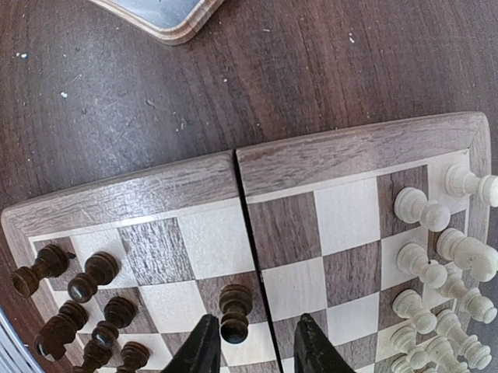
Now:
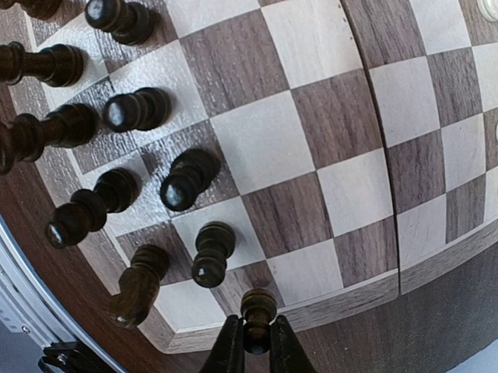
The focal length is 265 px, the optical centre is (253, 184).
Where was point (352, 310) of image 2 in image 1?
out of view
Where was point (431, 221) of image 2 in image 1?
out of view
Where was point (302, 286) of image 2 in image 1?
out of view
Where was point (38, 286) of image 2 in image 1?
out of view
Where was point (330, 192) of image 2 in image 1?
out of view
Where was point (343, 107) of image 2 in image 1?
out of view
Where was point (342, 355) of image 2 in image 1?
out of view
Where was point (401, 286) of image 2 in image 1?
out of view
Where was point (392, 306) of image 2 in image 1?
out of view
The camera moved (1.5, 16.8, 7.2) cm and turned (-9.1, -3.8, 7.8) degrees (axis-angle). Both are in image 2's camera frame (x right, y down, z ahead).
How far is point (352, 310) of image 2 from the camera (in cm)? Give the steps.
Match in image 1: out of view, so can't triangulate
Depth ≈ 12.0 cm
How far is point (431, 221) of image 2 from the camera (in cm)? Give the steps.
Match in image 1: out of view, so can't triangulate
Depth ≈ 10.4 cm
